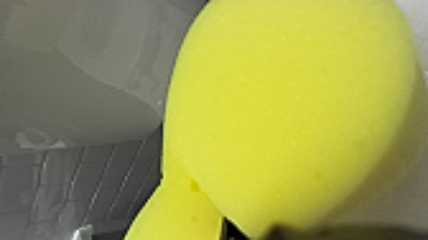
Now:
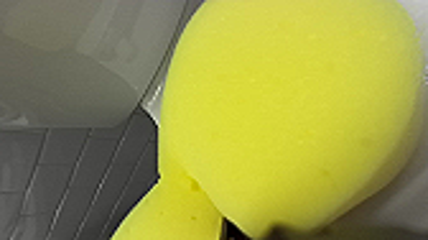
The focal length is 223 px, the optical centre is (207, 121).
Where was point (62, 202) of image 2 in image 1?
[97, 190]
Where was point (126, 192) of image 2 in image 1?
[146, 181]
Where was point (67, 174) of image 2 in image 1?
[101, 169]
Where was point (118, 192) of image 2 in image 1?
[140, 182]
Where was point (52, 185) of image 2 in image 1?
[90, 177]
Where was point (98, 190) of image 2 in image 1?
[124, 180]
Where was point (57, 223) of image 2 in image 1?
[93, 206]
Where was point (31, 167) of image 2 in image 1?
[75, 164]
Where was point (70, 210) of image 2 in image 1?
[102, 196]
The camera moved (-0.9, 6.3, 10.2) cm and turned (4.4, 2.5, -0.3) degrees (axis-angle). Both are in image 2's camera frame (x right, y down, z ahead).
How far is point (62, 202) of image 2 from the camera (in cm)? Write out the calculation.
In image 1: (97, 190)
Lens distortion: small
With the camera's turn undone = (97, 190) rotated by (-4.4, -2.5, 0.3) degrees = (81, 211)
Parallax in x = 81 − 62 = 19 px
Pixels from centre = 81 − 207 = -126 px
Depth = (focal length × move right − pixels from centre × move ahead) ÷ parallax = (223 × (-0.9) − (-126) × 10.2) ÷ 19 = (-200.7 − (-1285.2)) ÷ 19 = 1084.5 ÷ 19 = 57.1 cm
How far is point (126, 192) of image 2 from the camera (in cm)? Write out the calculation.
In image 1: (146, 181)
Lens distortion: small
With the camera's turn undone = (146, 181) rotated by (-4.4, -2.5, 0.3) degrees = (133, 200)
Parallax in y = 200 − 192 = 8 px, too small to triangulate
Estimated depth ≈ 69.8 cm
